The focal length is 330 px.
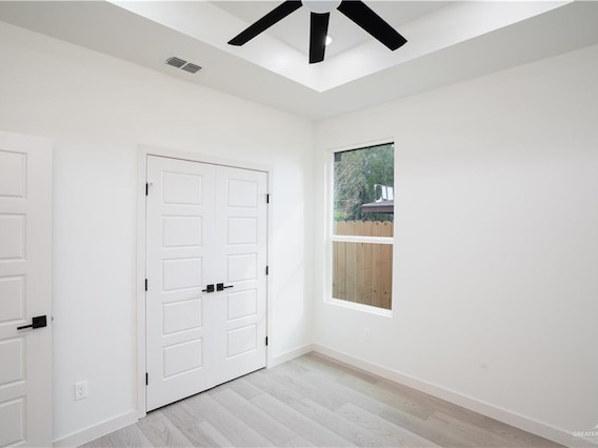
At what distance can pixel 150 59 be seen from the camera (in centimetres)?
251

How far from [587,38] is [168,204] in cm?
328

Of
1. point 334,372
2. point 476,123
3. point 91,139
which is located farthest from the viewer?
point 334,372

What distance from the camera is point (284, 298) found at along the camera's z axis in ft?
12.4

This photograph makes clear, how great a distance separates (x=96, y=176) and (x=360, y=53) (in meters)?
2.38

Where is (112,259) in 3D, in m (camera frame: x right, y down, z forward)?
(-1.43, 0.27, 2.49)

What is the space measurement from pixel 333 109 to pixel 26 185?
284cm

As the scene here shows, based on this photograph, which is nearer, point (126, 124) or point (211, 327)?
point (126, 124)

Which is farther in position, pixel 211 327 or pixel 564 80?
pixel 211 327

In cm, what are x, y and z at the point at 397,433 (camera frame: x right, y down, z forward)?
(74, 158, 247)

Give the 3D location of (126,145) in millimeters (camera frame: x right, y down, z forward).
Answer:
(-1351, -615, 2551)

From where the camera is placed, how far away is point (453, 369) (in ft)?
9.67

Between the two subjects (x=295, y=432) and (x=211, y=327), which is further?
(x=211, y=327)

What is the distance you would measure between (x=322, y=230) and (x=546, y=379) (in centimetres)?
246

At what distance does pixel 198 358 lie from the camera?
118 inches

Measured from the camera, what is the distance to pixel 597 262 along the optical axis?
7.52 feet

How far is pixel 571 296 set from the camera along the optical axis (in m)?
2.39

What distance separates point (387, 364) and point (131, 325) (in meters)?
2.47

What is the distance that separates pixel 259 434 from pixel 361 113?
320 cm

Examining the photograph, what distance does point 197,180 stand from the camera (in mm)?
2956

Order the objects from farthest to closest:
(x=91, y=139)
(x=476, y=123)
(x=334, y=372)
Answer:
1. (x=334, y=372)
2. (x=476, y=123)
3. (x=91, y=139)

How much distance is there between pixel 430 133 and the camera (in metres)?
3.11

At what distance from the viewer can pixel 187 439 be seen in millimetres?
2387
